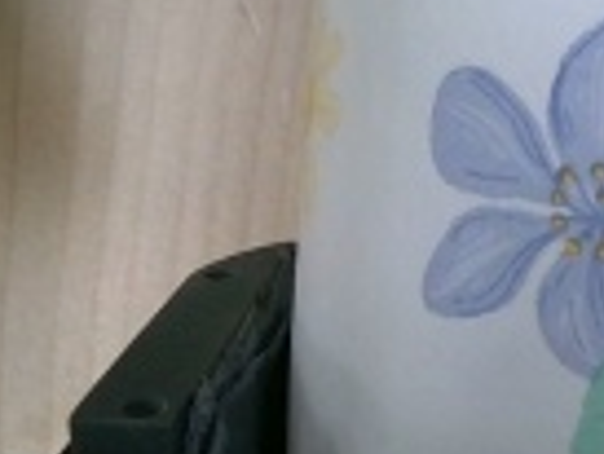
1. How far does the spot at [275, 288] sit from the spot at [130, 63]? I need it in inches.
Approximately 4.6 in.
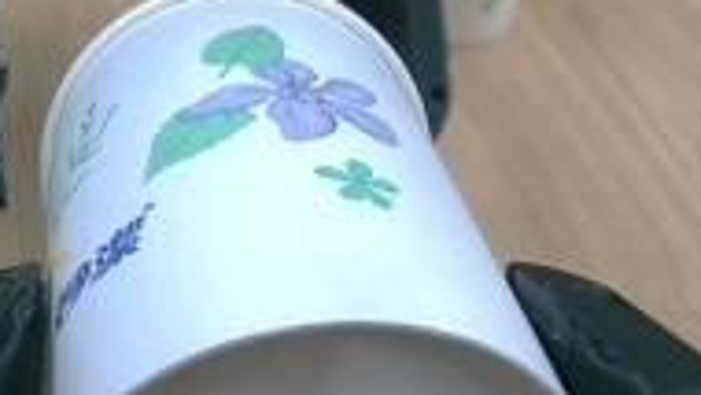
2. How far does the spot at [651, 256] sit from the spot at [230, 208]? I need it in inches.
Approximately 9.4 in.
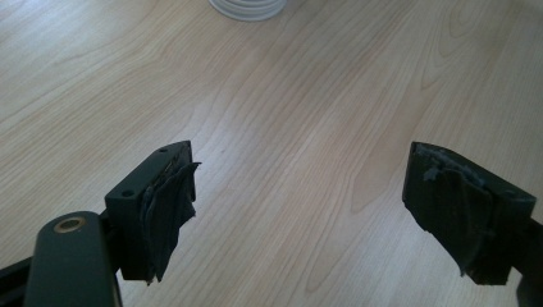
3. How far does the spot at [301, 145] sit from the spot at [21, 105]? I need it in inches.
Approximately 7.3 in.
